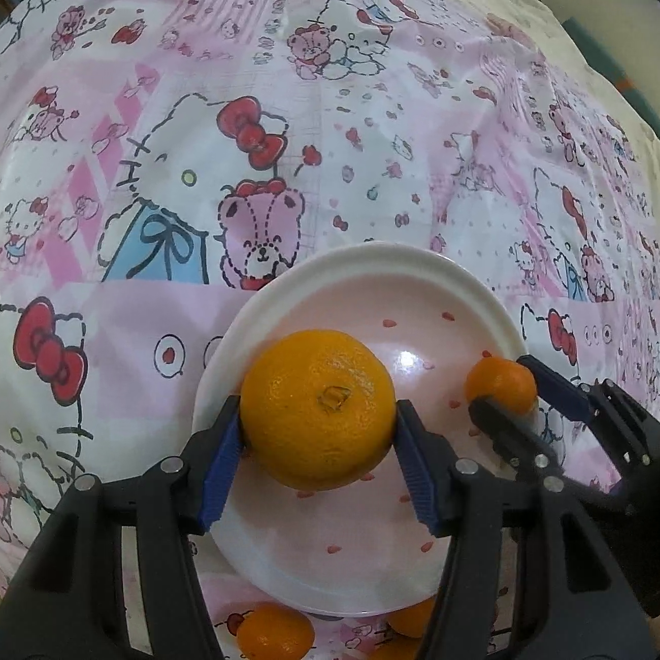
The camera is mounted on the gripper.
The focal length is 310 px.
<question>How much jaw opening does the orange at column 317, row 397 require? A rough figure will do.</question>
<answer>5 cm.</answer>
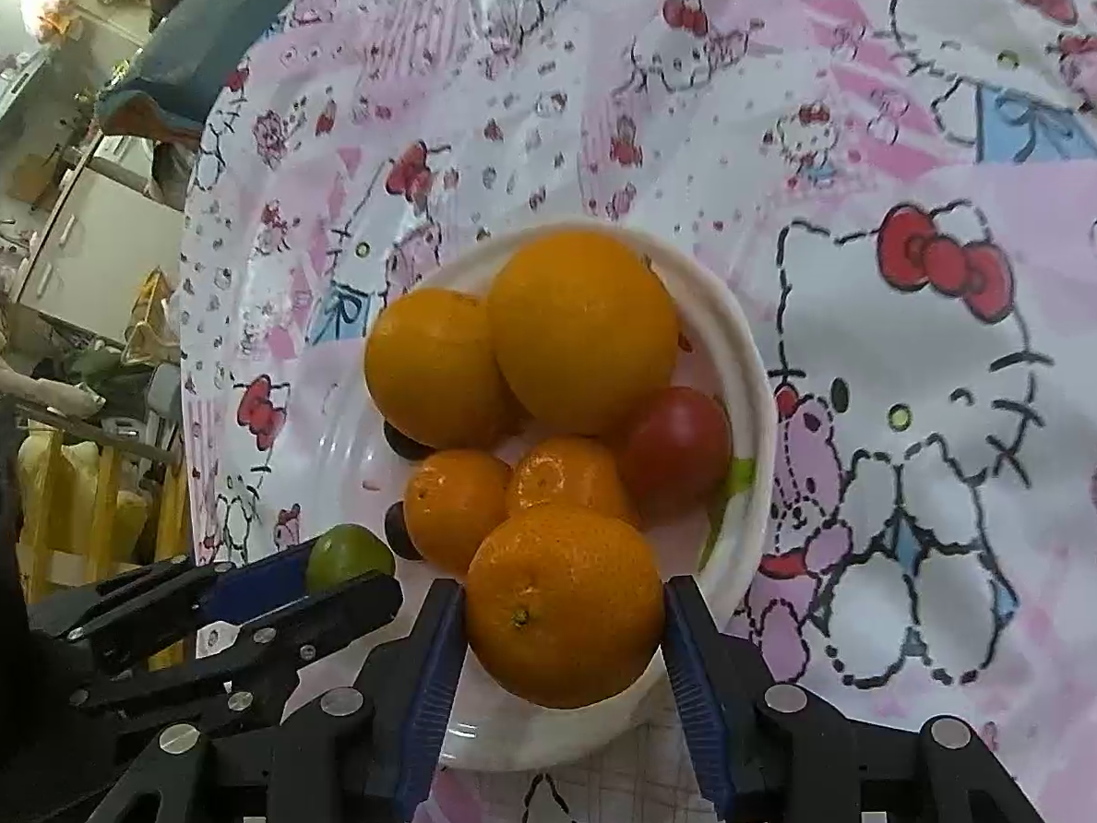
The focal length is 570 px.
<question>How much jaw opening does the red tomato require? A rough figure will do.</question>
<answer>3 cm.</answer>
